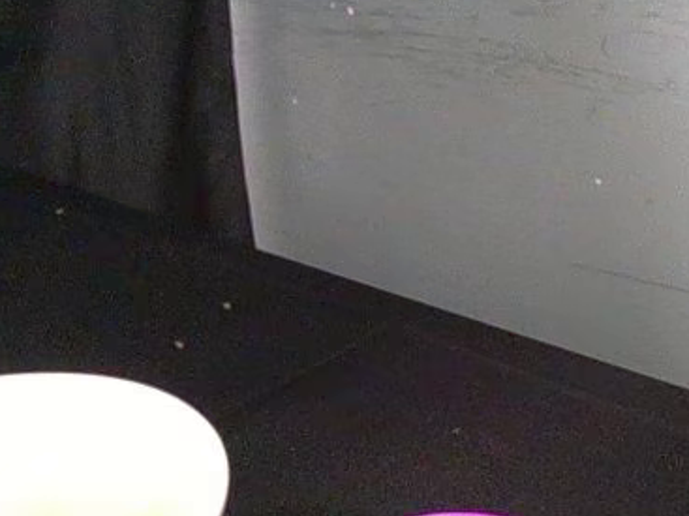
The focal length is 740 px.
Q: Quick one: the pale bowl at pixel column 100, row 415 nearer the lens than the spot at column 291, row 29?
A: Yes
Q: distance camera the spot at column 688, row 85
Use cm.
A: 64.5 centimeters
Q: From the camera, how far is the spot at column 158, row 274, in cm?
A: 55.5 centimeters
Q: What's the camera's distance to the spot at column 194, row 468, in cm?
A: 23.0 centimeters
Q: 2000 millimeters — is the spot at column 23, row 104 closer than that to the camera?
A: Yes
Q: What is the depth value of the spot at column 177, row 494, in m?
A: 0.237 meters
